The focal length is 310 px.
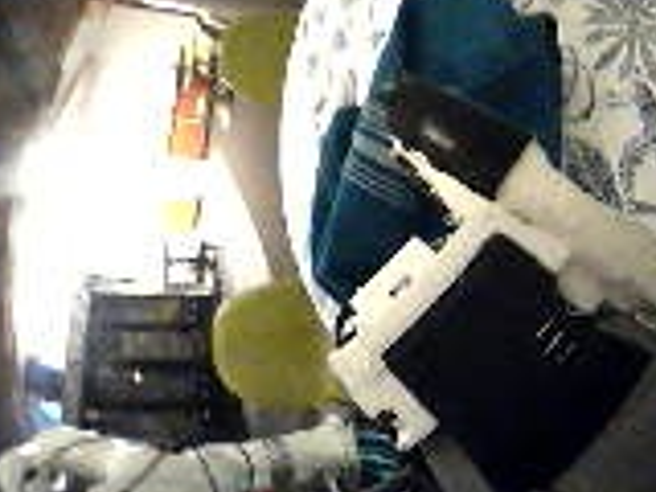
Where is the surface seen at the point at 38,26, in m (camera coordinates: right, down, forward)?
(-2.306, -1.628, 1.378)

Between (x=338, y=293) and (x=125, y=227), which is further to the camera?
(x=125, y=227)

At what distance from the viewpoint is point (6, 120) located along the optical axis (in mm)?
1469

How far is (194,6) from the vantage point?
1.310 metres

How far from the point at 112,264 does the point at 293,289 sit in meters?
4.078

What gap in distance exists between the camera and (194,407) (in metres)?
3.367

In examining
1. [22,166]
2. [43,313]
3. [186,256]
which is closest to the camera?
[22,166]

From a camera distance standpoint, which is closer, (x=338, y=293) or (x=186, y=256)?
(x=338, y=293)

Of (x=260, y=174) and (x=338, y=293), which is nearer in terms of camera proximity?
(x=338, y=293)

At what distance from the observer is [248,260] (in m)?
3.435

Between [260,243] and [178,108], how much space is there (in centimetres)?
328.7

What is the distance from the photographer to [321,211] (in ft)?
1.184

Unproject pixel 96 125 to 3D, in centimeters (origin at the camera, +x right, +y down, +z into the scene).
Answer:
(-374.2, -179.2, 390.3)

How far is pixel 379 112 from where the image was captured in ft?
0.836

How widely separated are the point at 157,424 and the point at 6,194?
2.880 meters

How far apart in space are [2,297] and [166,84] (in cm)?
423.4

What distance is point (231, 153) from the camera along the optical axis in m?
4.097

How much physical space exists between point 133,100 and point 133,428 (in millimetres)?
4876

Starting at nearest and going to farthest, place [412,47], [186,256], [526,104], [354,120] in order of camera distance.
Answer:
[526,104], [412,47], [354,120], [186,256]

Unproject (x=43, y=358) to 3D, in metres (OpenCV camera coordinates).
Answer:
(-3.323, 1.664, 2.856)

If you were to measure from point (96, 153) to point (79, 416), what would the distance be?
3.767 m

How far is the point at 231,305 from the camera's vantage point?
112.0cm

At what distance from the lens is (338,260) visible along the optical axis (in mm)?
324
